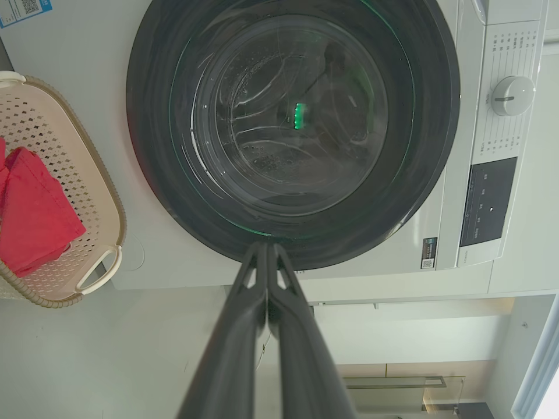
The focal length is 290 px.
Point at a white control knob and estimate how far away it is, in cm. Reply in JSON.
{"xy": [512, 96], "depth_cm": 40.8}
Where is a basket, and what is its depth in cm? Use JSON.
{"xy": [3, 100], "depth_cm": 34.6}
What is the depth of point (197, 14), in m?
0.37
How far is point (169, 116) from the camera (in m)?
0.42
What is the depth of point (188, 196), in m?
0.46
